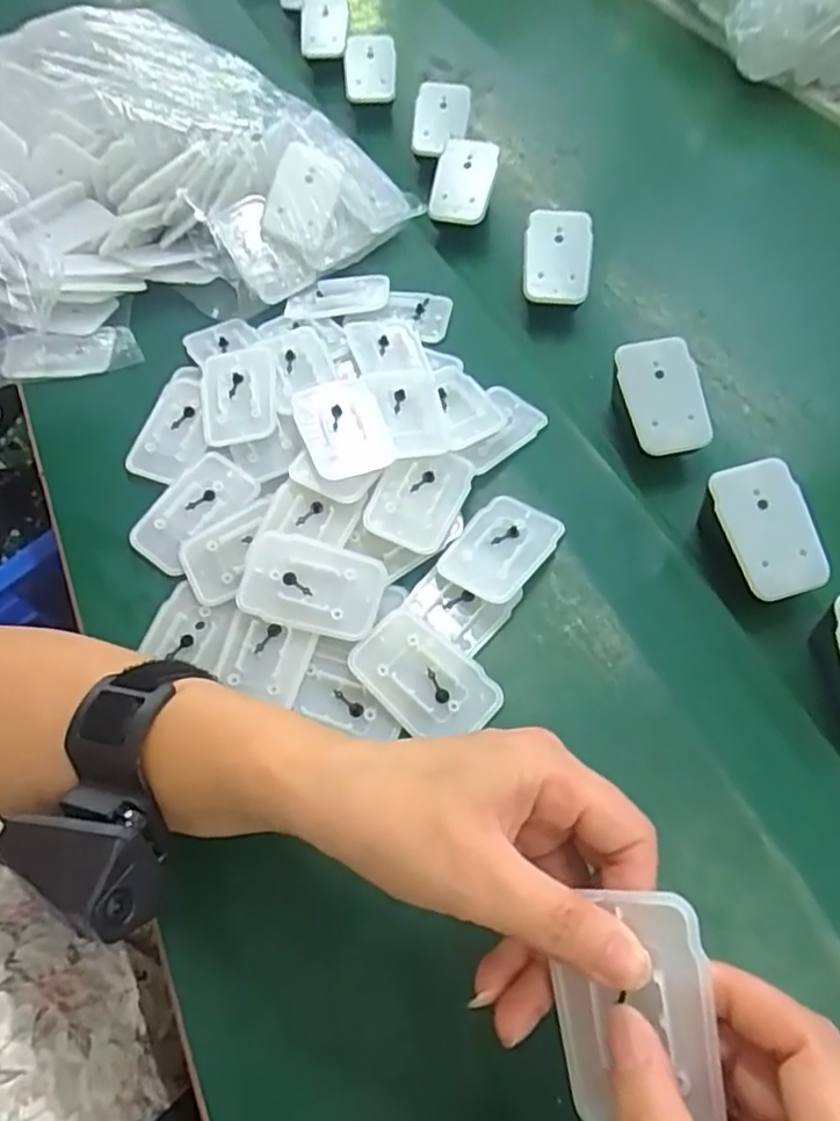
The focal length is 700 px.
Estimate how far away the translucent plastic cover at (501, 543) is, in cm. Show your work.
Endpoints: (534, 508), (466, 591)
Real size ≈ 5.6 cm
Size in the image = √((534 - 466)² + (591 - 508)²) = 107 px
Depth = focal length × real size / size in the image = 700 × 5.6 / 107 = 36.6 cm
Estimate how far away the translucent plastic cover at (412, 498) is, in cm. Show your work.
Endpoints: (450, 453), (404, 548)
Real size ≈ 5.6 cm
Size in the image = √((450 - 404)² + (548 - 453)²) = 106 px
Depth = focal length × real size / size in the image = 700 × 5.6 / 106 = 37.0 cm
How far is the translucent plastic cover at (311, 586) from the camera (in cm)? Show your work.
Endpoints: (244, 568), (380, 604)
Real size ≈ 7.0 cm
Size in the image = √((380 - 244)² + (604 - 568)²) = 141 px
Depth = focal length × real size / size in the image = 700 × 7.0 / 141 = 34.8 cm
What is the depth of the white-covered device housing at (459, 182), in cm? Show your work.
Endpoints: (473, 140), (453, 224)
Real size ≈ 6.3 cm
Size in the image = √((473 - 453)² + (224 - 140)²) = 86 px
Depth = focal length × real size / size in the image = 700 × 6.3 / 86 = 51.3 cm
